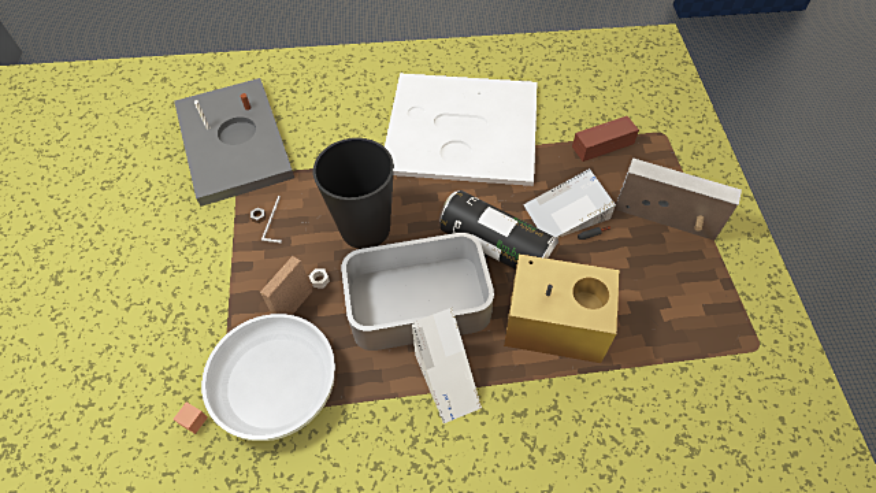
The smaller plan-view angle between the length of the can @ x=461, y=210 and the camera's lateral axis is 33°.
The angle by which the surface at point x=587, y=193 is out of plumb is 72°.
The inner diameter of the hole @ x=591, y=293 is 3.6 centimetres.
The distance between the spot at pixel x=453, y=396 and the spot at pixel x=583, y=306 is 16.3 centimetres.
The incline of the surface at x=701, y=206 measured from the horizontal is 90°.
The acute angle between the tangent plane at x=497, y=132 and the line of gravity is 90°.
